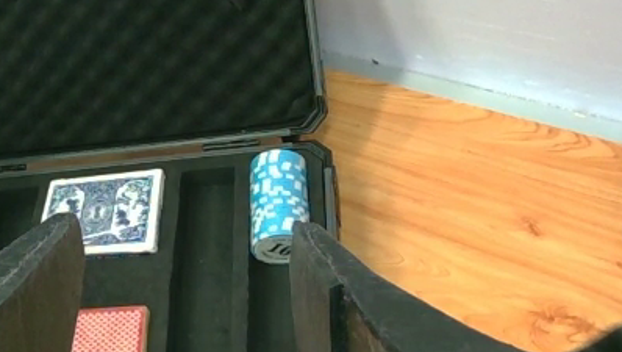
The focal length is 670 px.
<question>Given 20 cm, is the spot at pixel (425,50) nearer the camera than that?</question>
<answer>No</answer>
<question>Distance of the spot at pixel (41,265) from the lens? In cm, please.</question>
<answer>10.8 cm or so.</answer>
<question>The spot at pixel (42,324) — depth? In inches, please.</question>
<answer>Maybe 4.3 in.</answer>
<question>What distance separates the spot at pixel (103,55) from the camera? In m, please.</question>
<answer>Approximately 0.500 m.</answer>
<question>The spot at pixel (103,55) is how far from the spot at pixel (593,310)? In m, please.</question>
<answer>Estimated: 0.382 m.</answer>
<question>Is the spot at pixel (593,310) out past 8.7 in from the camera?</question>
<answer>Yes</answer>
